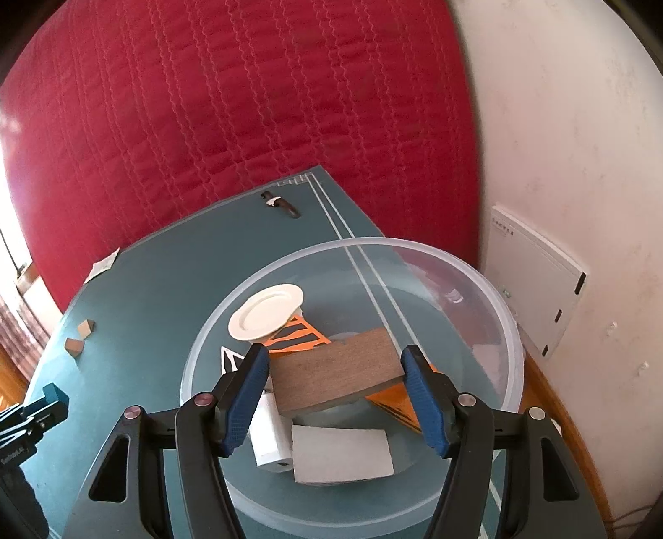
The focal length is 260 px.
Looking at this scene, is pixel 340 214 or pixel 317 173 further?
pixel 317 173

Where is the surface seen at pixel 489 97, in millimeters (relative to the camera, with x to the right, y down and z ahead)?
(457, -510, 525)

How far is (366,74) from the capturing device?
51.0 cm

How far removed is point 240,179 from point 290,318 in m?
0.543

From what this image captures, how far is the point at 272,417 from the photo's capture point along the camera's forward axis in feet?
0.407

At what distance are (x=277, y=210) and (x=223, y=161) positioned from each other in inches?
10.84

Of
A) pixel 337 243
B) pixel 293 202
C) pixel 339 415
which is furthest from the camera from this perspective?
pixel 293 202

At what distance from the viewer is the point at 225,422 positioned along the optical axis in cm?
6.5

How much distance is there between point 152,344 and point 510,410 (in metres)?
0.336

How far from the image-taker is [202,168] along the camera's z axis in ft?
1.871

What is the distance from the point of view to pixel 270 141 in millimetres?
571

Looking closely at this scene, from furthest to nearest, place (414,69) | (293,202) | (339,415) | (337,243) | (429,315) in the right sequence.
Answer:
(414,69) → (293,202) → (337,243) → (429,315) → (339,415)

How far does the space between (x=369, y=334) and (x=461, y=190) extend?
78.3 centimetres

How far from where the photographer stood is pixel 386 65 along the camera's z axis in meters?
0.499

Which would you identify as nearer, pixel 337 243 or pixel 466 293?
pixel 466 293

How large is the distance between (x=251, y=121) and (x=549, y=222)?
0.802 metres

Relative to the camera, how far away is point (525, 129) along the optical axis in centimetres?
45.1

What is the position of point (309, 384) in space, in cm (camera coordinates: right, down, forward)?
(-0.9, 4.9, 10.2)

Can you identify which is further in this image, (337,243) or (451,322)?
(337,243)

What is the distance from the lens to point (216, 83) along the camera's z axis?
46.0 centimetres

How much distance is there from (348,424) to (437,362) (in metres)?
0.072

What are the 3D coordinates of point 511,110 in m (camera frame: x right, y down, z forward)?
(0.480, -0.434, 0.468)

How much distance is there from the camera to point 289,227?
37.8cm
